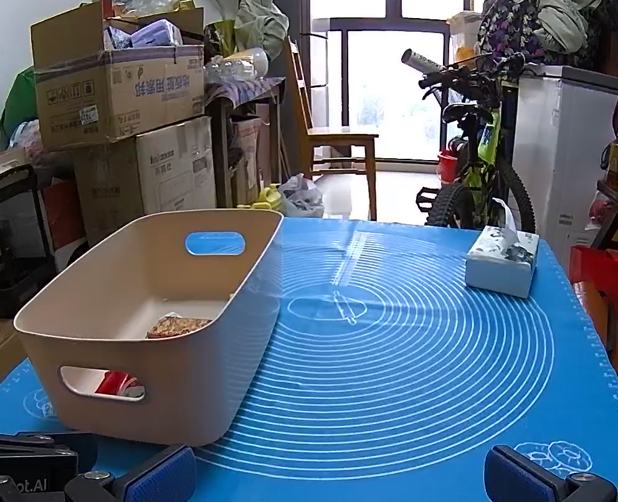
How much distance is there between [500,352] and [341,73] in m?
3.16

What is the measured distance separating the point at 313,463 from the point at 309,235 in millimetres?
523

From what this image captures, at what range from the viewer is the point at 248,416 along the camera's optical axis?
40.1cm

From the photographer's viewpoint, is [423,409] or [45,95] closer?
[423,409]

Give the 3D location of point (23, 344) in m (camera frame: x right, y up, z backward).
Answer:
(-0.241, -0.065, -0.334)

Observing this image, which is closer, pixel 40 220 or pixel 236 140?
pixel 40 220

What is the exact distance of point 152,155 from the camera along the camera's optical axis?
1211 mm

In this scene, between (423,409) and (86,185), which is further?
(86,185)

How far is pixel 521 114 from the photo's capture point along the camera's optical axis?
1974mm

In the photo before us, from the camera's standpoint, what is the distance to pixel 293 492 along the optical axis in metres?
0.32

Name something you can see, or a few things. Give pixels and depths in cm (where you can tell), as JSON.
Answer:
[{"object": "bicycle", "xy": [473, 155], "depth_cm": 121.6}, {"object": "blue mat", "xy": [411, 379], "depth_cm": 43.9}, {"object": "tissue box", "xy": [503, 267], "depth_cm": 58.6}, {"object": "patterned box", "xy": [177, 326]}, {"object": "beige plastic bin", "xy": [237, 336], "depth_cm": 37.3}]

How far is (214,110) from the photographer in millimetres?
1505

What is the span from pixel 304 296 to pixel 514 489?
1.697 feet

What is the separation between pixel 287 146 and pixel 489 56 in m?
1.11

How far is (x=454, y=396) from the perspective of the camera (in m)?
0.41

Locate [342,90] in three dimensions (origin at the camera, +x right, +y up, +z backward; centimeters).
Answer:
(22.6, 121.0, -334.7)

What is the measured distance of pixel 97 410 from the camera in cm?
34.7

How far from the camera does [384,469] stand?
1.089 ft
